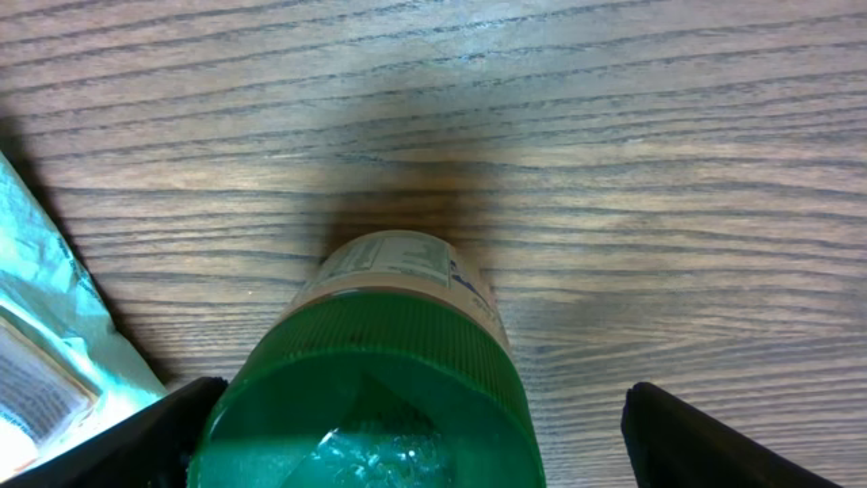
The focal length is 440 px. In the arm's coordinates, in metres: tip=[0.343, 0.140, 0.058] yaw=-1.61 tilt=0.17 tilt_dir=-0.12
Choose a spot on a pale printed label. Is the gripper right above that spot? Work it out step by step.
Pale printed label: at (401, 259)
Going straight down, the gripper lands at: (428, 403)
Gap right in the picture ≈ -0.007 m
Gap up in the picture ≈ 0.025 m
Picture right, in the arm's axes = (cos(yaw), sin(yaw)) = (cos(-1.61), sin(-1.61)) = (-0.039, -0.999)
Picture up, in the arm's axes = (-sin(yaw), cos(yaw)) = (0.999, -0.039)
Move = gap right · picture right + gap up · picture up = -0.007 · (-0.039, -0.999) + 0.025 · (0.999, -0.039) = (0.025, 0.006) m
Target = tip + move = (0.343, 0.140) + (0.025, 0.006) = (0.368, 0.146) m
Length of the move = √(0.025² + 0.006²) = 0.026 m
Lined up (within 0.02 m)? 0.026 ≥ 0.02, so no
